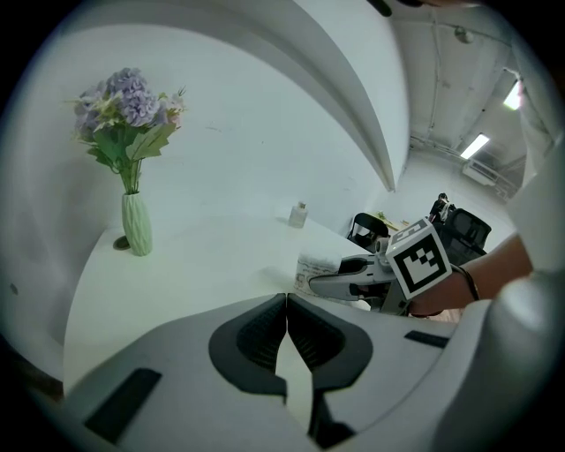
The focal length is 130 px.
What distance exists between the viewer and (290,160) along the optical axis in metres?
0.552

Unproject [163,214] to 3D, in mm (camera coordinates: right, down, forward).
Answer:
(-359, -40, 317)

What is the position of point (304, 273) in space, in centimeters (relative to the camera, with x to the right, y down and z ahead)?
(3.4, 7.7, 22.0)

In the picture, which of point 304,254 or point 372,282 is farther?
point 304,254

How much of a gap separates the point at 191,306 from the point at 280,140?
57.6 centimetres

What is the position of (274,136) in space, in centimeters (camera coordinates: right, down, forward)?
(-3.9, -35.0, 44.8)

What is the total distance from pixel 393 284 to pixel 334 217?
106.1cm

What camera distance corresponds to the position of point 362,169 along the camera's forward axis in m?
1.152

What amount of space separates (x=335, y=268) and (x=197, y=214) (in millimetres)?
428

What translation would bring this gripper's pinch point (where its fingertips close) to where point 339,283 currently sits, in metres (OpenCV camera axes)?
(0.067, 0.023, 0.057)

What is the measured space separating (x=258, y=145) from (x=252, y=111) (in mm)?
117

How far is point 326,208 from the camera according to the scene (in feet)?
3.138

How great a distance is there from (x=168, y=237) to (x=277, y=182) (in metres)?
0.448

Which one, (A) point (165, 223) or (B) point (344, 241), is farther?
(B) point (344, 241)

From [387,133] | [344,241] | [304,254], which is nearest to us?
[304,254]

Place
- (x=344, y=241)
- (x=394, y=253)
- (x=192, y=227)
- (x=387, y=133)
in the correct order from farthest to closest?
(x=387, y=133), (x=344, y=241), (x=192, y=227), (x=394, y=253)

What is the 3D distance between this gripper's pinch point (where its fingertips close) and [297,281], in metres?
0.129

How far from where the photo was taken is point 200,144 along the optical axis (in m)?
0.310

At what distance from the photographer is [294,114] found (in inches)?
17.68

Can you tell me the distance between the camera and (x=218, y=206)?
0.432 metres

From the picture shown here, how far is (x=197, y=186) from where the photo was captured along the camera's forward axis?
1.172 ft

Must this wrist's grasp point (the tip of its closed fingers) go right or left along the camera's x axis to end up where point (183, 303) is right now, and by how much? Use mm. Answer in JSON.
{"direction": "left", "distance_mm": 167}

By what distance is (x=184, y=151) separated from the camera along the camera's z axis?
0.947ft

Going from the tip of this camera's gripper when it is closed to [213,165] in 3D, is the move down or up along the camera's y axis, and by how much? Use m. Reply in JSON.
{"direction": "up", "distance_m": 0.248}

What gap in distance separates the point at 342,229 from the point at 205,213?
138.0 centimetres

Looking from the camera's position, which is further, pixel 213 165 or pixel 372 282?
pixel 213 165

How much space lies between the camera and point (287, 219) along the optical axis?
0.603 m
